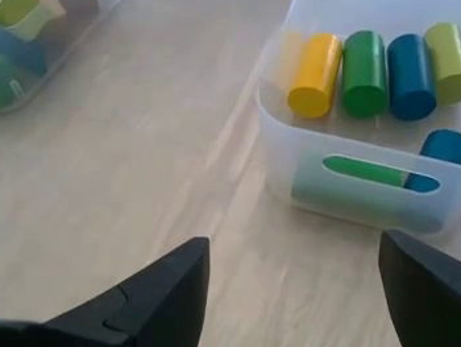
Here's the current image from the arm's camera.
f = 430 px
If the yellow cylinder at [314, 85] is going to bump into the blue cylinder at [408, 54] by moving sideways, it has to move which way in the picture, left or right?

right

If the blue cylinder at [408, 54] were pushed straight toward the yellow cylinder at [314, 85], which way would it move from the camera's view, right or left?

left

